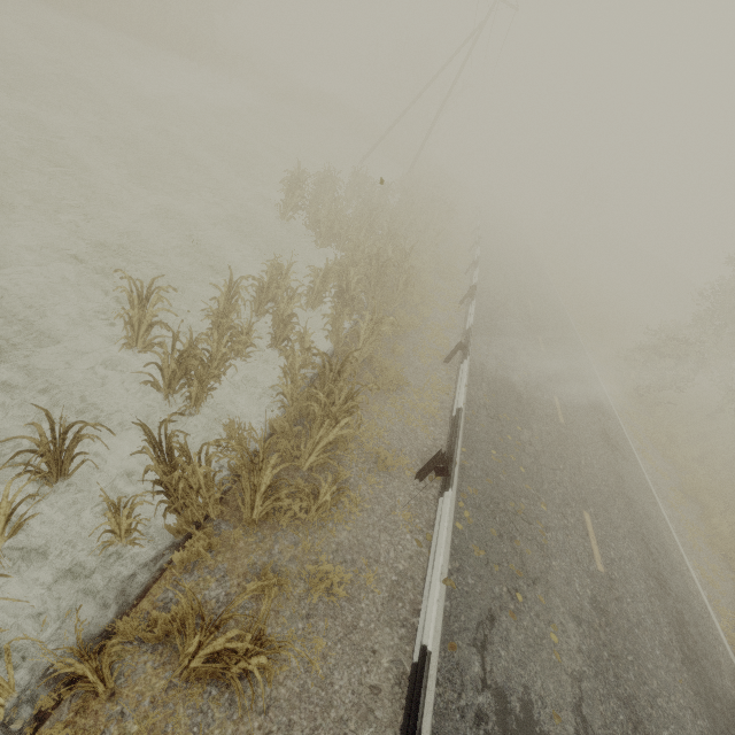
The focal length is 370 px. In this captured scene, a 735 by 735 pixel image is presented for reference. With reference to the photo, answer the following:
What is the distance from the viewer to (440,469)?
6105 mm

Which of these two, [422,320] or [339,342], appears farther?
[422,320]

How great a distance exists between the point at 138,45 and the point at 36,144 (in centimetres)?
1905

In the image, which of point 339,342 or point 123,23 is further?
point 123,23

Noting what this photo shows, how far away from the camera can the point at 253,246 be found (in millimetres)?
12398

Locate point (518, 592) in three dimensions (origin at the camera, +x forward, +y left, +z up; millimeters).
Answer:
(6434, -2644, -3931)

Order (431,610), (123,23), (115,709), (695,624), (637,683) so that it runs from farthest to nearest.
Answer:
(123,23), (695,624), (637,683), (431,610), (115,709)

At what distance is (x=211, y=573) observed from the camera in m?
4.73

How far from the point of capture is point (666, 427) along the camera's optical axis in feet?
53.2

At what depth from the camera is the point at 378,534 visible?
6.21m

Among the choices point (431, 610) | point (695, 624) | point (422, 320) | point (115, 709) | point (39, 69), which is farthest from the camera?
point (39, 69)

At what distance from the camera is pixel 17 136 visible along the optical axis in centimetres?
1047

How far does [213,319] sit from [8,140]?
9001 millimetres

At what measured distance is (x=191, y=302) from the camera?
355 inches

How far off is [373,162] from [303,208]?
2089 centimetres

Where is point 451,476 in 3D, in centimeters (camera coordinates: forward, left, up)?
(662, -152, -195)

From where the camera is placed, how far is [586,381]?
16.1 metres

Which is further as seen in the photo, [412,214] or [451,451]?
[412,214]

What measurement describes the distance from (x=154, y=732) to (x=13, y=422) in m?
4.53

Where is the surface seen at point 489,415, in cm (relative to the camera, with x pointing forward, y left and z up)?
(1028, -342, -133)

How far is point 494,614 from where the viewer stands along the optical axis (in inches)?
233
